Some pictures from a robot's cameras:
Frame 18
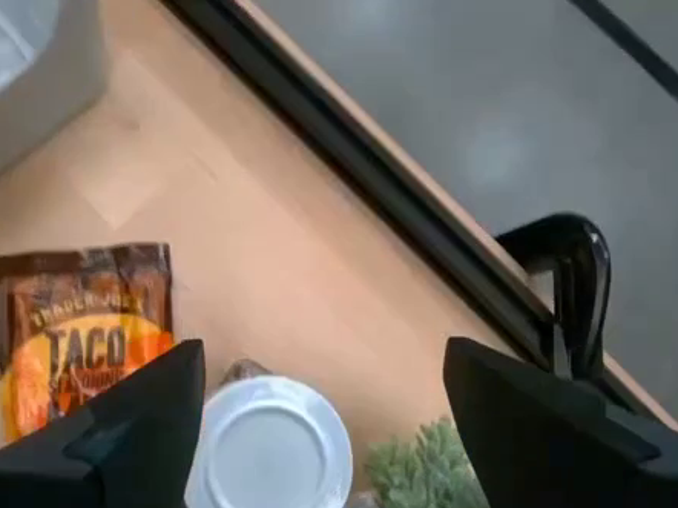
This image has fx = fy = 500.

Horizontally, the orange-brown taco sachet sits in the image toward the left.
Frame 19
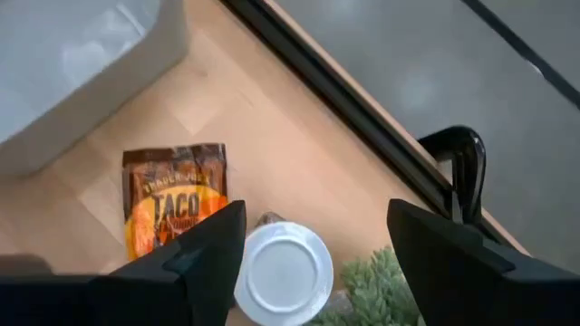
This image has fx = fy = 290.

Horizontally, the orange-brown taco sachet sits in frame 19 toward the left.
